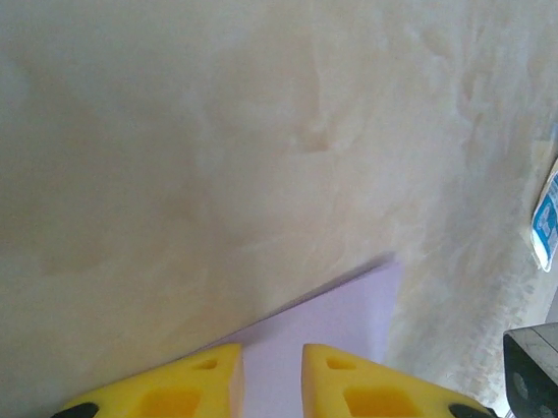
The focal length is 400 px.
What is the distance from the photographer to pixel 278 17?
7.5 cm

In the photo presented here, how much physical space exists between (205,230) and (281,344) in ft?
0.150

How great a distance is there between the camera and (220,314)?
8.6cm

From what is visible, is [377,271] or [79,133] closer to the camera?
[79,133]

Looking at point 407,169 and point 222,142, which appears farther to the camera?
point 407,169

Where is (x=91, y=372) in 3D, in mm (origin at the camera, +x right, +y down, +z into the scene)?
(-32, 28, 67)

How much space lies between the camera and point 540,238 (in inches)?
12.84

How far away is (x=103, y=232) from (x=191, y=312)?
0.027 metres

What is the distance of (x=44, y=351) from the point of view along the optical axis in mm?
60

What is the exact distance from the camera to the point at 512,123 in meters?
0.199

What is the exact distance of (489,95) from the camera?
165 mm

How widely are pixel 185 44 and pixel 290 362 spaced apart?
0.283 feet

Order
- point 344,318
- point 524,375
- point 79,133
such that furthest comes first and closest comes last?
1. point 524,375
2. point 344,318
3. point 79,133

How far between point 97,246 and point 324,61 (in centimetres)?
6.0

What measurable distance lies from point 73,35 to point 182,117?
0.065ft

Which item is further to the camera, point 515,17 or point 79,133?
point 515,17

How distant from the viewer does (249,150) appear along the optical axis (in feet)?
0.259

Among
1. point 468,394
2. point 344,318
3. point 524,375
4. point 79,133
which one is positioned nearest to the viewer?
point 79,133

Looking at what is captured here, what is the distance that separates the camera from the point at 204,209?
75 millimetres

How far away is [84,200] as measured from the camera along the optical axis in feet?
0.191

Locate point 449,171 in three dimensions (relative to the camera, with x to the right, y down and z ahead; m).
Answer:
(0.066, -0.015, 0.156)

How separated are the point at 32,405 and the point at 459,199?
16.7 cm

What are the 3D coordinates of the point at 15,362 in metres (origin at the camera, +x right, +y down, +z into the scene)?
(-0.039, 0.023, 0.057)
